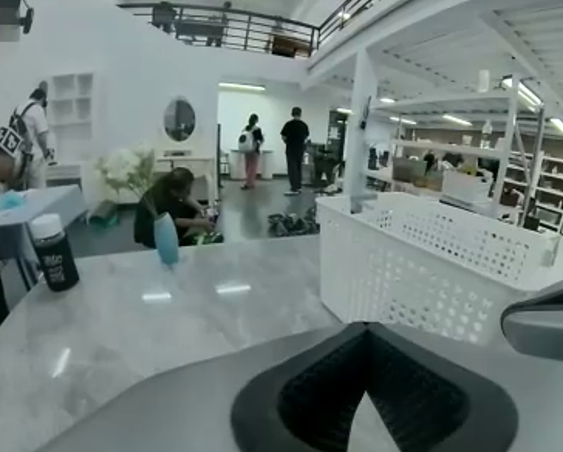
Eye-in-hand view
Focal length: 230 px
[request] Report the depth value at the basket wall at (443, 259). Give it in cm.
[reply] 19.6
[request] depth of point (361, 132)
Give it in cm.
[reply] 275.1
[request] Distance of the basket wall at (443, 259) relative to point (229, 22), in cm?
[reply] 562.7
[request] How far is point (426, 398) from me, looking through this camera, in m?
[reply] 0.054
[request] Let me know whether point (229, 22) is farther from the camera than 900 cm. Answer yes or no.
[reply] No
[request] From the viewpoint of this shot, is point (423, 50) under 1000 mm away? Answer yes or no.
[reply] No
